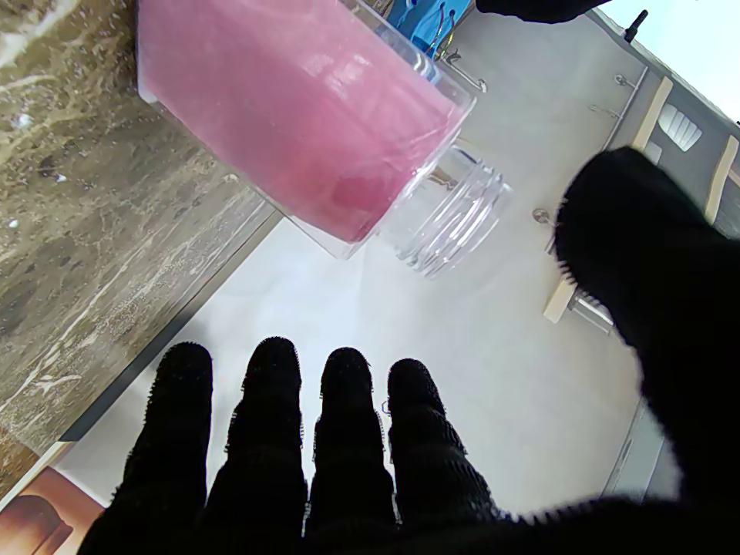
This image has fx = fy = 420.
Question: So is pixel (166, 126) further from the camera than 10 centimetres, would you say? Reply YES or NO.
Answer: YES

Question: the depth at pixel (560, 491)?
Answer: approx. 62.8 centimetres

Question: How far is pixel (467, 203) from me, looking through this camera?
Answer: approx. 14.7 centimetres

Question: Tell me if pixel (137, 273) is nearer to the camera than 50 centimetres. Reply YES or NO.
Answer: YES

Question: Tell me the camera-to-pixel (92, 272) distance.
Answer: approx. 23.4 centimetres

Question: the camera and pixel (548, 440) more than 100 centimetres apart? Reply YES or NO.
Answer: NO

